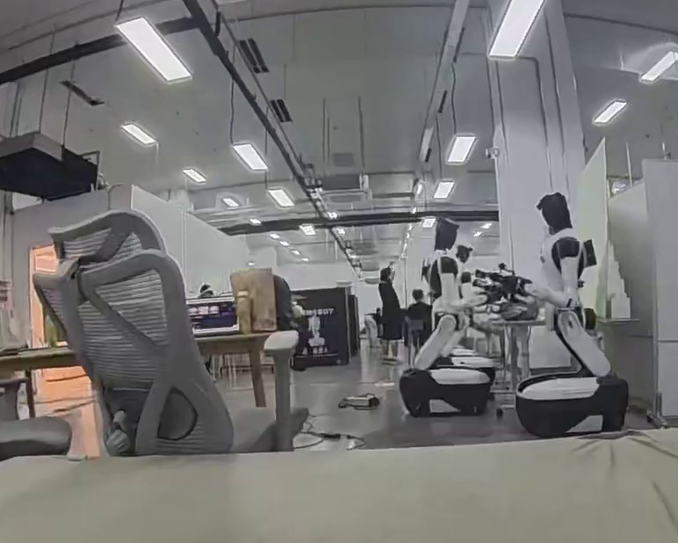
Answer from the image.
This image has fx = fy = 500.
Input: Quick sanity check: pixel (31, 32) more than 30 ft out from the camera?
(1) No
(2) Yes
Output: 1
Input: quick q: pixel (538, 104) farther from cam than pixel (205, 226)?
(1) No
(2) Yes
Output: 1
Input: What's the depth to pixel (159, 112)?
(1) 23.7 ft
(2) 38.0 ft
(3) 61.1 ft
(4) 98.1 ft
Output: 1
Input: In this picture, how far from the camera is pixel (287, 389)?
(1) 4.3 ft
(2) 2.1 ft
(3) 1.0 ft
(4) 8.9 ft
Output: 1
